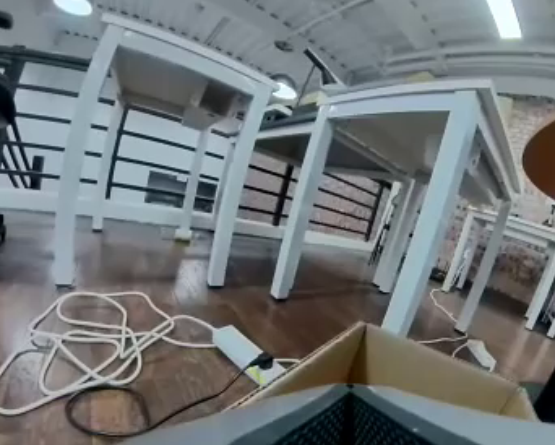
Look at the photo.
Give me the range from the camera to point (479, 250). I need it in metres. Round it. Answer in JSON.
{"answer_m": 2.0}

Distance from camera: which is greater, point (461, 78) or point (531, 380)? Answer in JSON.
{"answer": "point (461, 78)"}

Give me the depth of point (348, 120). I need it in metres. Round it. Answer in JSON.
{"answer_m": 0.8}

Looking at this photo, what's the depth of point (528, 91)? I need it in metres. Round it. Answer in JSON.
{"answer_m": 1.7}

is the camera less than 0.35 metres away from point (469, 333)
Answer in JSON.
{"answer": false}

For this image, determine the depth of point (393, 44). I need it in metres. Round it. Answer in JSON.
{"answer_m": 2.9}

